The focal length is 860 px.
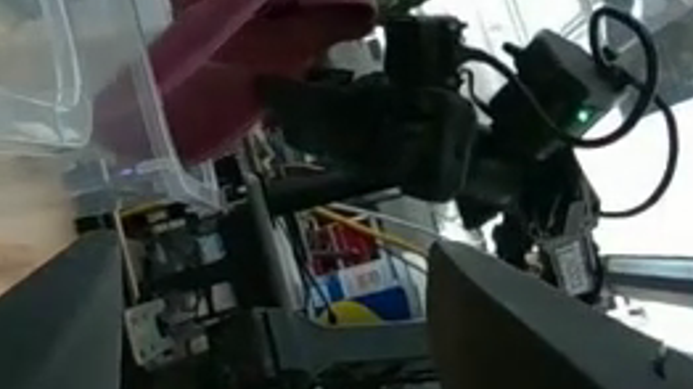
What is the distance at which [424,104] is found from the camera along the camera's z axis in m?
0.526

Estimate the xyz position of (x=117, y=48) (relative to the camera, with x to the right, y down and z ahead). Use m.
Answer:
(-0.106, -0.067, 0.383)

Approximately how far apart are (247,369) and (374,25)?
1.192ft

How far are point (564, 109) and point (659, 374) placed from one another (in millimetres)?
491

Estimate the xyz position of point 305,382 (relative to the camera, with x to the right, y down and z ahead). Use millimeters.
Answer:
(-39, 162, 762)

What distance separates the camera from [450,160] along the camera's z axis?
52.8 cm

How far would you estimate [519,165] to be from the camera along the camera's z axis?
57.2 cm

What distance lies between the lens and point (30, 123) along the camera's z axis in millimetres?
192

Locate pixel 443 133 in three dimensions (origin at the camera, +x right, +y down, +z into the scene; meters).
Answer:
(0.055, -0.037, 0.525)

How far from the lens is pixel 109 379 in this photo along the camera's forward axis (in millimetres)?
92

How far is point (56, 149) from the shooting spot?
21.2 centimetres

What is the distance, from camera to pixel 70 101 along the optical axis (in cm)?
23.5

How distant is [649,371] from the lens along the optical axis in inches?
3.04

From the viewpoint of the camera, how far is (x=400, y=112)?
0.528 meters
